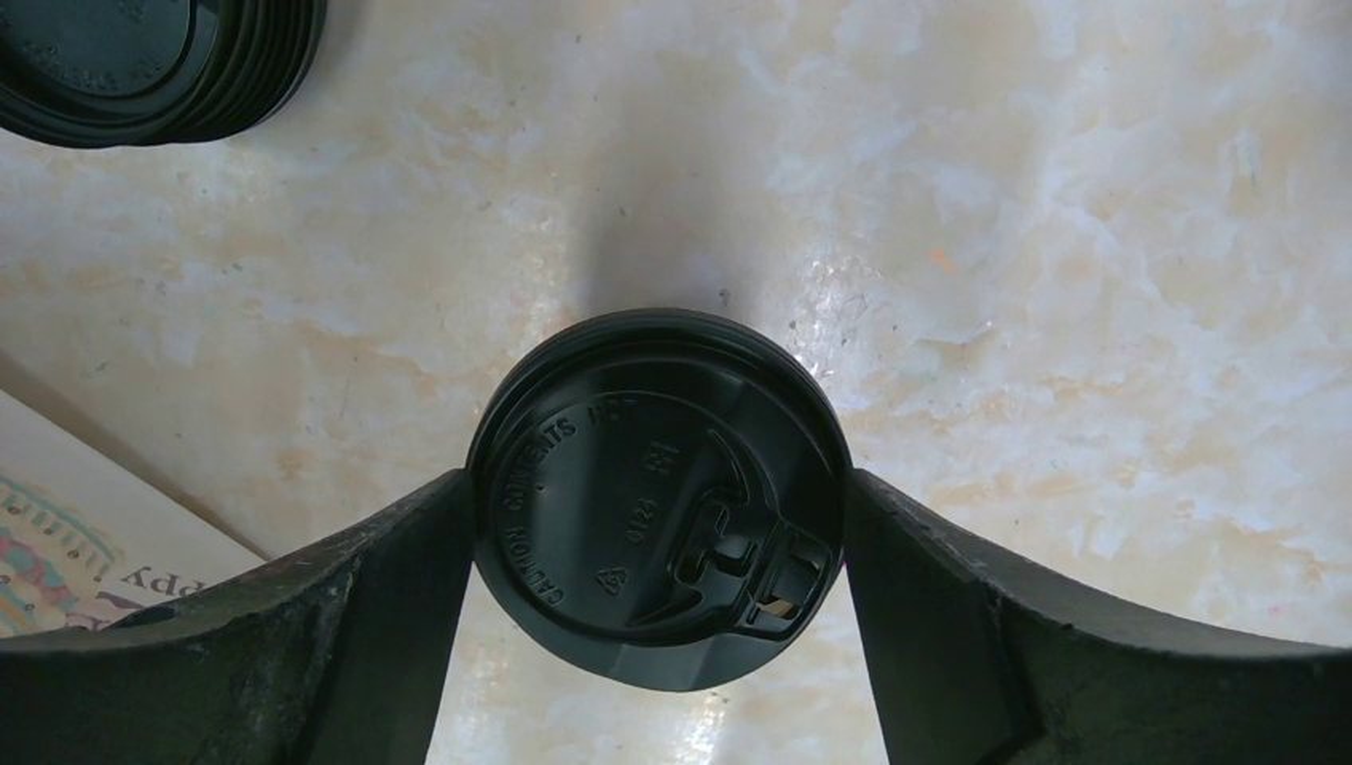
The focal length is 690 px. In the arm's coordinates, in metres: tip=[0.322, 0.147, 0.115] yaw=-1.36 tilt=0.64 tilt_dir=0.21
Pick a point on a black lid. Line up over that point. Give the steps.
Black lid: pixel (659, 455)
Where the gripper would land: (658, 482)
Offset right in the picture ~ 0.001 m
Offset up in the picture ~ 0.008 m
Picture right, in the arm's axes = (cos(yaw), sin(yaw)) = (cos(-1.36), sin(-1.36)) = (0.209, -0.978)
Picture up, in the arm's axes = (-sin(yaw), cos(yaw)) = (0.978, 0.209)
Move = offset right * picture right + offset up * picture up = 0.001 * (0.209, -0.978) + 0.008 * (0.978, 0.209) = (0.008, 0.001) m
New position = tip + move = (0.322, 0.147) + (0.008, 0.001) = (0.330, 0.148) m
Length of the move = sqrt(0.008**2 + 0.001**2) = 0.008 m
Lined up before the move (within 0.02 m)? 0.008 < 0.02, so yes
